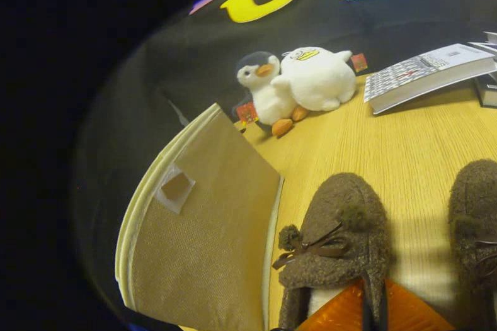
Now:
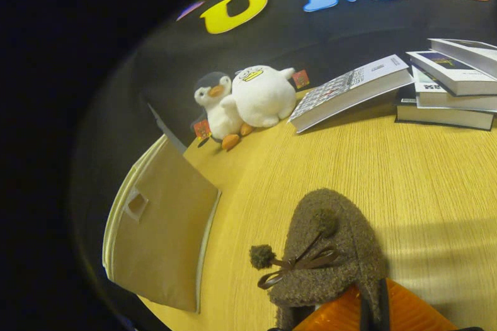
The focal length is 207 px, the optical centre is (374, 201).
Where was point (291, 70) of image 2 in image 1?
[348, 53]
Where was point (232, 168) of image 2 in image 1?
[293, 152]
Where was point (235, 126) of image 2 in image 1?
[288, 109]
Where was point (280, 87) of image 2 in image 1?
[341, 68]
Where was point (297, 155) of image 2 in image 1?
[385, 136]
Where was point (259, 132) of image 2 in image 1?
[317, 116]
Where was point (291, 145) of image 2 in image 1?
[371, 126]
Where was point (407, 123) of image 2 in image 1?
[494, 108]
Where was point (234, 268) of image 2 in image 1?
hidden
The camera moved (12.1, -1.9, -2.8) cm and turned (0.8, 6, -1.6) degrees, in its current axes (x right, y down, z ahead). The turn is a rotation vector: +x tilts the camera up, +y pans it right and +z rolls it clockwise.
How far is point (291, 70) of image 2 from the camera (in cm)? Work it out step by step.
In image 1: (348, 53)
Lens distortion: too large to triangulate
Depth ≈ 38.5 cm
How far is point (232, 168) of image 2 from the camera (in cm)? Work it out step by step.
In image 1: (293, 152)
Lens distortion: too large to triangulate
Depth ≈ 36.7 cm
